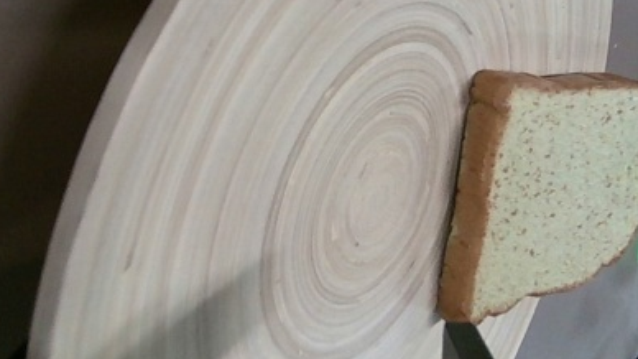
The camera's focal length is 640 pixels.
To line up on the bread at (563, 150), the camera view shows the gripper should go up.
The forward distance from the fingertips along the approach axis to the bread at (563, 150) is 124 millimetres.
